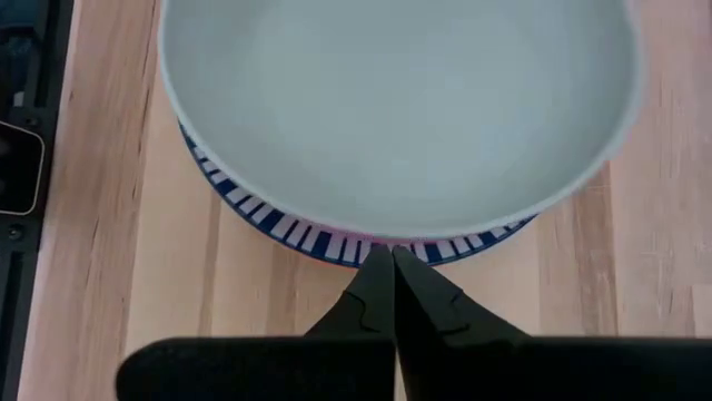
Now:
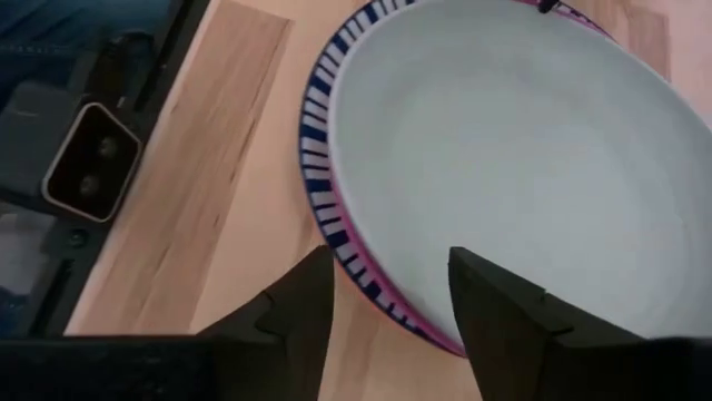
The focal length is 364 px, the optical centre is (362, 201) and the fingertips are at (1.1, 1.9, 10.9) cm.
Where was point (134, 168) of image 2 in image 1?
[45, 160]
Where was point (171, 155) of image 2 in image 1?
[80, 140]
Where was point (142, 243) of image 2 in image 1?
[74, 226]
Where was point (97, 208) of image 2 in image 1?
[14, 204]
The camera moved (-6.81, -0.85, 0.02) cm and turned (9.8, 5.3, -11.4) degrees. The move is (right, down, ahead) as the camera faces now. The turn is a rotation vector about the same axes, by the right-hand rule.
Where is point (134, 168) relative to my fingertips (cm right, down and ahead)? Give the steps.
In image 1: (45, 160)
Lens distortion: small
With the camera's turn undone = (45, 160) rotated by (-9.8, -5.3, 11.4) degrees = (-2, 152)
Disparity in x = -2 − 134 = -136 px
Pixels from centre = -2 − 362 = -364 px
Depth = (focal length × move right − pixels from centre × move ahead) ÷ disparity = (364 × (-6.81) − (-364) × 0.02) ÷ (-136) = (-2478.84 − (-7.28)) ÷ (-136) = -2471.56 ÷ (-136) = 18.2 cm
Right of the camera ≈ -11.6 cm
Down from the camera ≈ -1.7 cm
From the fingertips = (right, down, depth) − fingertips = (-11.6, -1.7, 18.2) − (1.1, 1.9, 10.9) = (-12.7, -3.6, 7.3) cm
Between the fingers? no
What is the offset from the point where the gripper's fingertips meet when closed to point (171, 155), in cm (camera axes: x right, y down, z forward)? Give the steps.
In image 1: (80, 140)
Lens distortion: small
With the camera's turn undone = (80, 140) rotated by (-9.8, -5.3, 11.4) degrees = (44, 140)
Disparity in x = 44 − 171 = -127 px
Pixels from centre = 44 − 362 = -318 px
Depth = (focal length × move right − pixels from centre × move ahead) ÷ disparity = (364 × (-6.81) − (-318) × 0.02) ÷ (-127) = (-2478.84 − (-6.36)) ÷ (-127) = -2472.48 ÷ (-127) = 19.5 cm
Right of the camera = (x − centre x) × depth ÷ focal length = (171 − 362) × 19.5 ÷ 364 = -10.2 cm
Down from the camera = (y − centre y) × depth ÷ focal length = (155 − 201) × 19.5 ÷ 364 = -2.5 cm
From the fingertips = (right, down, depth) − fingertips = (-10.2, -2.5, 19.5) − (1.1, 1.9, 10.9) = (-11.3, -4.4, 8.6) cm
Between the fingers? no
